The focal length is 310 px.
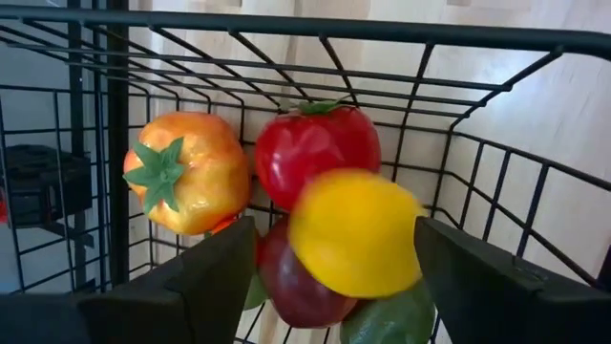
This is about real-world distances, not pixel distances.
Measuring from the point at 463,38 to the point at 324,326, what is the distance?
163 mm

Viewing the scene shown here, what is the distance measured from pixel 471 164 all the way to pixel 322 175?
10.5cm

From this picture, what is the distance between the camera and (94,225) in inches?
10.60

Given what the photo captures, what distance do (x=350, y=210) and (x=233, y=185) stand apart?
8.9 centimetres

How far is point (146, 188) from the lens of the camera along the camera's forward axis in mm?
186

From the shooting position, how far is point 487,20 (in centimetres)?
17.4

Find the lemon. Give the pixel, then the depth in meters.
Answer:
(355, 232), 0.126 meters

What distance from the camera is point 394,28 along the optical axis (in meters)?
0.077

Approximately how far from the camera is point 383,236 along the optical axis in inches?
4.96

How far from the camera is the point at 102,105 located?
23.7cm

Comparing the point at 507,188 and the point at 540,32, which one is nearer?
the point at 540,32

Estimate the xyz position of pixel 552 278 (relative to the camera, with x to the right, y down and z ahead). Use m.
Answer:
(0.051, 0.021, 0.063)

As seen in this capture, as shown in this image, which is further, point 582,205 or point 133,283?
point 582,205

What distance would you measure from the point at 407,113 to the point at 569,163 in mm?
97

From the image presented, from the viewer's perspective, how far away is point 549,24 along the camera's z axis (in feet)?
0.547

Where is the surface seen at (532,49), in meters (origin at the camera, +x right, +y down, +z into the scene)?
(0.052, -0.029, 0.071)

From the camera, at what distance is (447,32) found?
7.3 cm

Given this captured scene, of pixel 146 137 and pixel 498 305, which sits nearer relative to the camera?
pixel 498 305
